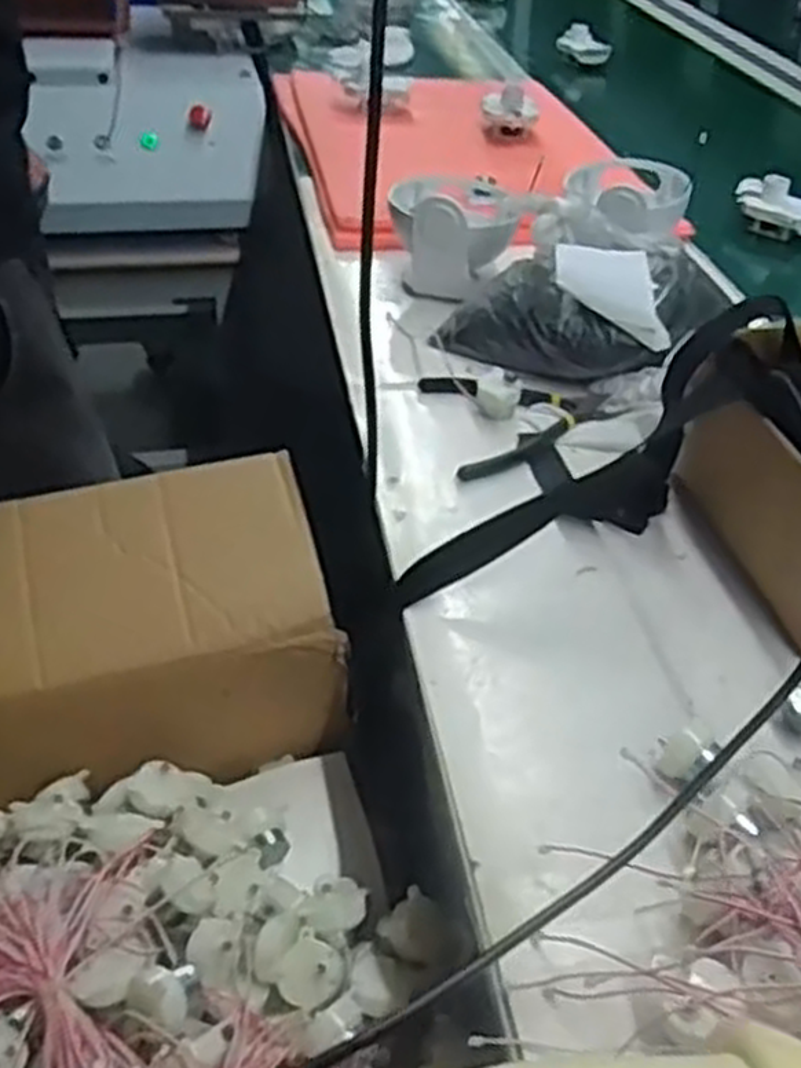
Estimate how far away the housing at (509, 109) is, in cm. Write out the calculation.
Opposite edges: (480, 110), (538, 110)
Actual size ~ 7.0 cm
Apparent size = 538 - 480 = 58 px
Focal length ~ 1040 px
Depth = focal length * actual size / apparent size = 1040 * 7.0 / 58 = 125.5 cm
